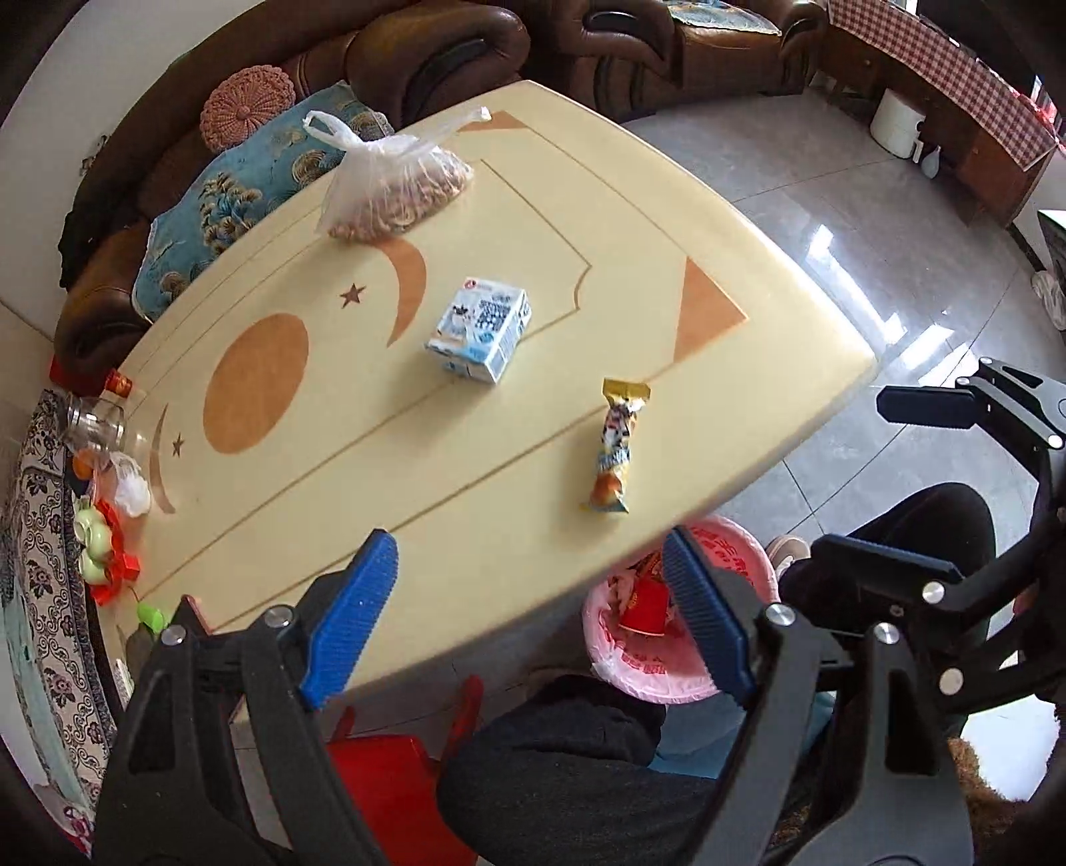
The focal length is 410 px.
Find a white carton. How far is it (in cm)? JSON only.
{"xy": [479, 332], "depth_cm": 34.8}
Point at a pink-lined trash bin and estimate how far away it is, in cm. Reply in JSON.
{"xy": [664, 669], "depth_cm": 50.0}
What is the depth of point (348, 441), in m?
0.39
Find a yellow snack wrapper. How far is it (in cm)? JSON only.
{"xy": [627, 398], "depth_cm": 32.6}
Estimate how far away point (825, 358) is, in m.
0.33
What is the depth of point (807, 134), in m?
1.08
